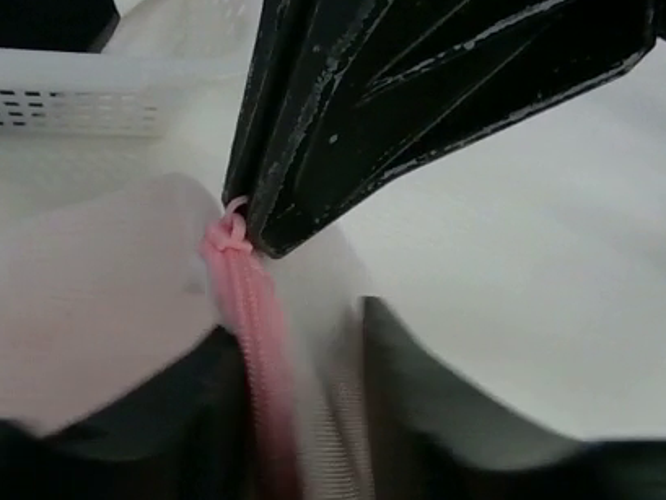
Q1. Pixel 223,43 closer than pixel 466,52? Answer yes or no.
A1. No

Q2. I'm trying to tell which is farther from the camera, pixel 191,476 or pixel 98,23.
A2. Pixel 98,23

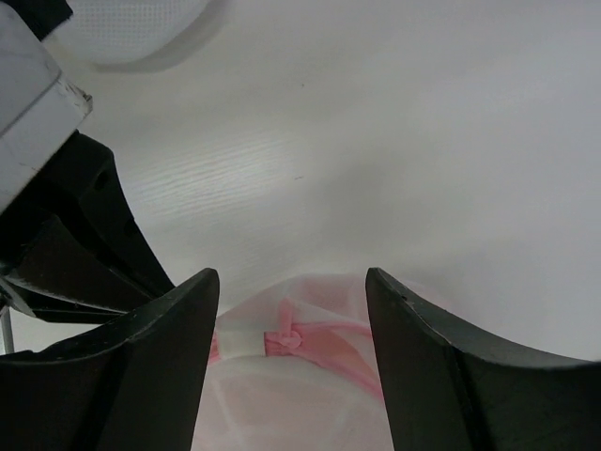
Q3. Pixel 575,188 closer than pixel 185,113? Answer yes or no.
A3. Yes

Q4. I'm trying to tell which is farther from the camera, pixel 541,251 or pixel 262,352.
A4. Pixel 541,251

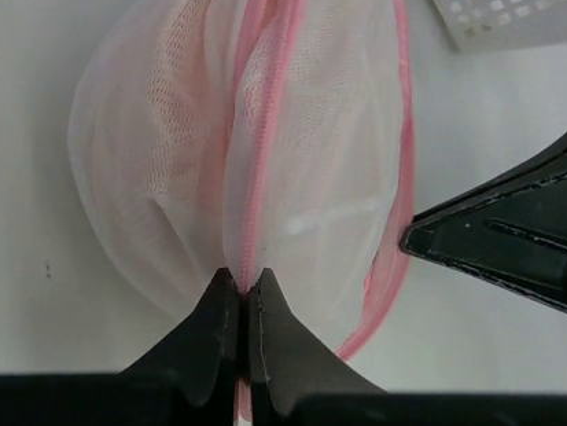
Q5. Pixel 301,342 closer than pixel 251,307? Answer yes or no.
A5. Yes

Q6. I'm trying to tell which is farther from the camera, pixel 316,168 or pixel 109,25.
A6. Pixel 109,25

